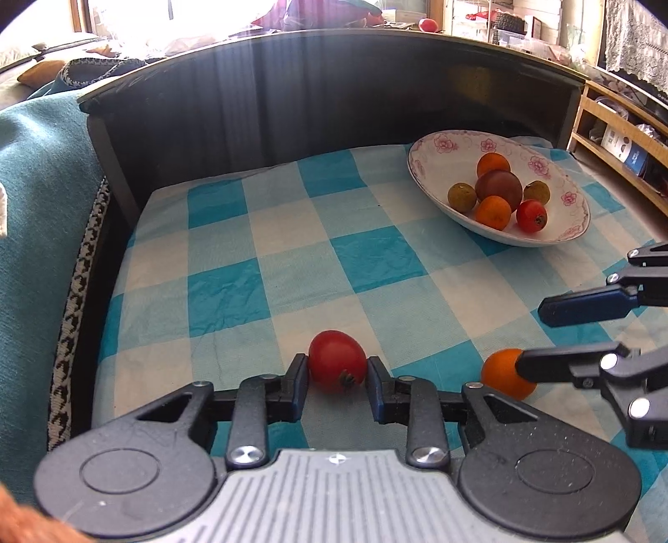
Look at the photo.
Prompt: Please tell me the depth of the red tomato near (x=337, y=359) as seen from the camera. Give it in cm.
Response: Around 13.3 cm

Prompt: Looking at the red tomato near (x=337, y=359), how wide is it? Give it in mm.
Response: Around 27 mm

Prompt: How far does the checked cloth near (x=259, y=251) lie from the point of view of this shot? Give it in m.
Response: Around 0.221 m

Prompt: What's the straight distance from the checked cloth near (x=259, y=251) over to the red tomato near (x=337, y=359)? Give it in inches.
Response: Around 4.7 in

